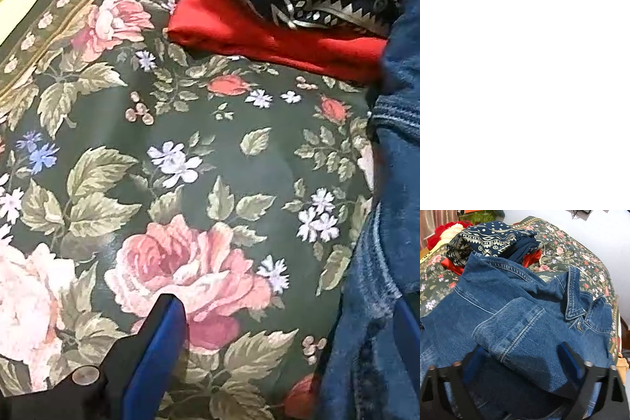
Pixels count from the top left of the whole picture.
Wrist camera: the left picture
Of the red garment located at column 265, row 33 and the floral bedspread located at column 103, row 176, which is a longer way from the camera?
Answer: the red garment
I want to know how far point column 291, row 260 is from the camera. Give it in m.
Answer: 0.157 m
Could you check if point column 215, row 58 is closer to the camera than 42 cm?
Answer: yep
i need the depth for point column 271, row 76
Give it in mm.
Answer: 215 mm
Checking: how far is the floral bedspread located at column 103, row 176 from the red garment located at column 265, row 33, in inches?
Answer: 5.2 in
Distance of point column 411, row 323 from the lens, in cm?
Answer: 8.9 cm
